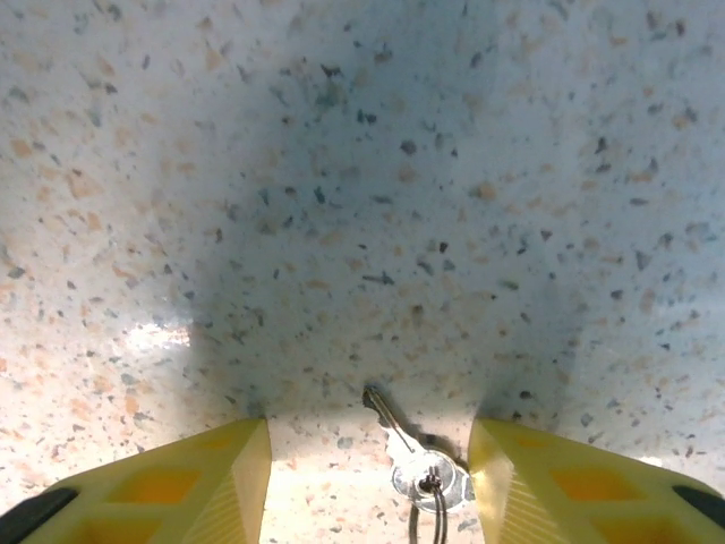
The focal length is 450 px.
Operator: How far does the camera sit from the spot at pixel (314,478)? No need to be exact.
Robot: ~10 centimeters
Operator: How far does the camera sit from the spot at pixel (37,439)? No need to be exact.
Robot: ~10 centimeters
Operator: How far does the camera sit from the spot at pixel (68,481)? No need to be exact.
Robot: ~7 centimeters
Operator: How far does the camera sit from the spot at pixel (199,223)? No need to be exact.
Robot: ~7 centimeters
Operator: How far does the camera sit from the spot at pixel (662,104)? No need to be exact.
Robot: ~7 centimeters
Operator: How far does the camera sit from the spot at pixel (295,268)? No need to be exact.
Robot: ~8 centimeters
